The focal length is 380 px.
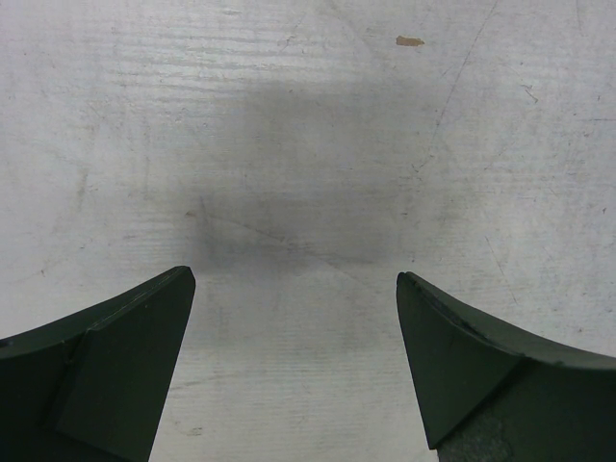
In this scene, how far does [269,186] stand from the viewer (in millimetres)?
176

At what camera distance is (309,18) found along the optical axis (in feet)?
0.509

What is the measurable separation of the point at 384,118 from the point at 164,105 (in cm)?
9.7

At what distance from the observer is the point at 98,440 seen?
0.085m

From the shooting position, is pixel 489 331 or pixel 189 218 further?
pixel 189 218

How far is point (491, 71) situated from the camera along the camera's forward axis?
17.0cm

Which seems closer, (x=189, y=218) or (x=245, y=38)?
(x=245, y=38)

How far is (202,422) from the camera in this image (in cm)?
21.7

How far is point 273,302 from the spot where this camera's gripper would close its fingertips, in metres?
0.051

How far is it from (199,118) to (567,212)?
191 mm

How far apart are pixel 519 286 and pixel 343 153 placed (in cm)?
12.6

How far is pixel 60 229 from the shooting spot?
0.172 meters

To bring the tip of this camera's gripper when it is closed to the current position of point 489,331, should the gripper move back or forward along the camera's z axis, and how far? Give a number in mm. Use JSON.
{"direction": "back", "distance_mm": 63}

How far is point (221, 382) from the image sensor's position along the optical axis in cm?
20.9

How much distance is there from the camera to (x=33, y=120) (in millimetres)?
156

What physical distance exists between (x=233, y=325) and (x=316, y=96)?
0.395ft

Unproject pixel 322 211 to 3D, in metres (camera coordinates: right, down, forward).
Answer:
(0.008, -0.012, 0.183)

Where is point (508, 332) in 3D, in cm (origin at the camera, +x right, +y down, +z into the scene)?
(4.6, 2.2, 8.6)

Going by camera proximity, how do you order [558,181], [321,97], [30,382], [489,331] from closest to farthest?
1. [30,382]
2. [489,331]
3. [321,97]
4. [558,181]

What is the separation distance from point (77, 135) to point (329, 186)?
112mm

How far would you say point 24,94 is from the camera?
0.153 metres

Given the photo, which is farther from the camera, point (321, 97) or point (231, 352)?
point (231, 352)

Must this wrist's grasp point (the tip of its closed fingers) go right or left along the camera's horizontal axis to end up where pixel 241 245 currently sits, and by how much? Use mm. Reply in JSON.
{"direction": "left", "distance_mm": 27}

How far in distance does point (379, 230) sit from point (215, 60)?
108 mm

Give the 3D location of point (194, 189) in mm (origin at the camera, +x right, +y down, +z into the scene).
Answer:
(-51, -21, 173)

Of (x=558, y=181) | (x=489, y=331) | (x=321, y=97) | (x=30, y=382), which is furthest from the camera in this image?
(x=558, y=181)

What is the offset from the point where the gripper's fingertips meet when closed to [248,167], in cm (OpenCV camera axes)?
(-2.1, -4.8, 2.3)
